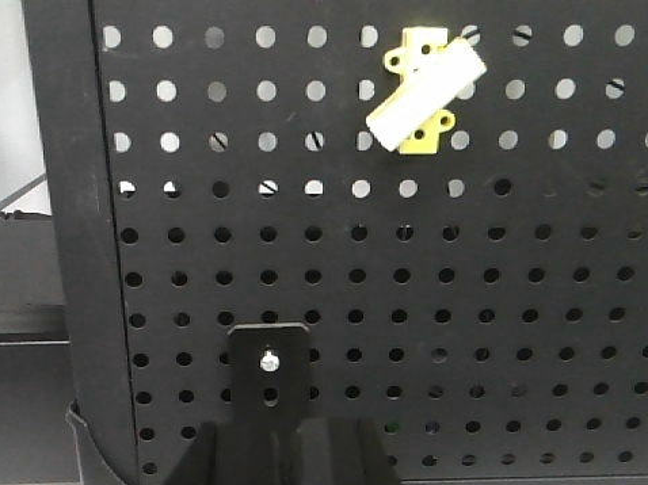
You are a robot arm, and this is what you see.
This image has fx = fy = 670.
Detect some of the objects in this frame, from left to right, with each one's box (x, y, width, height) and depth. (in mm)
- black metal beam: [23, 0, 117, 485]; 206 mm
- yellow plastic clip: [382, 27, 75, 127]; 204 mm

